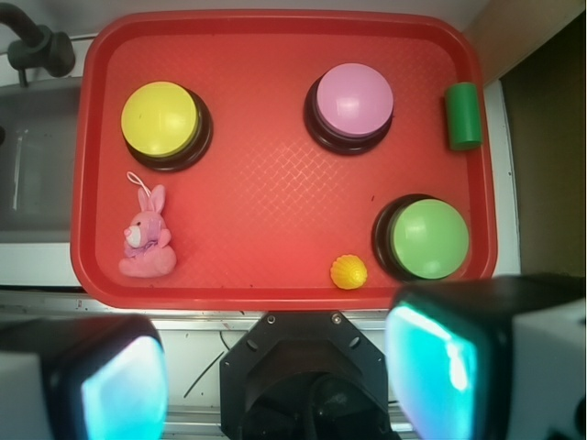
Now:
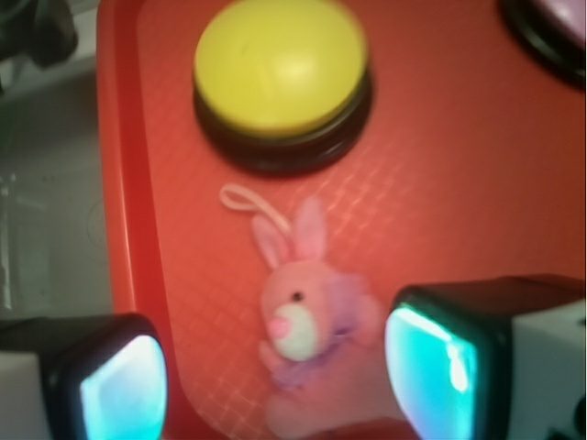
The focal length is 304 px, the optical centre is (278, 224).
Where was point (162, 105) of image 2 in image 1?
[110, 121]
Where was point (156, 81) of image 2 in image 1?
[110, 106]
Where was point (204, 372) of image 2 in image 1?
[105, 251]
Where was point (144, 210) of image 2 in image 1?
[91, 174]
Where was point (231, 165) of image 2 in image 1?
[136, 160]
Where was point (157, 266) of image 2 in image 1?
[93, 200]
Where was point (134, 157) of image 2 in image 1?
[91, 147]
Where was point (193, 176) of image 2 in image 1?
[118, 162]
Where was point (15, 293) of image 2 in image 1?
[22, 200]
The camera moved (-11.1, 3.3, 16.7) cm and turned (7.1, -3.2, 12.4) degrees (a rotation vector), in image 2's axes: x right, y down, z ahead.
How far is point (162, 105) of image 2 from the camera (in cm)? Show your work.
In image 1: (110, 121)
Lens distortion: small
With the camera's turn undone = (110, 121) rotated by (-7.1, 3.2, -12.4) degrees = (122, 198)
Disparity in y = 198 - 105 = 93 px
Pixels from centre = 198 - 224 = -26 px
Depth = (focal length * move down - pixels from centre * move ahead) / disparity = (304 * 3.3 - (-26) * 16.7) / 93 = (1003.2 - (-434.2)) / 93 = 1437.4 / 93 = 15.5 cm
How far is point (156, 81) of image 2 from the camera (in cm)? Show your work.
In image 1: (110, 106)
Lens distortion: too large to triangulate
Estimated depth: about 16.2 cm
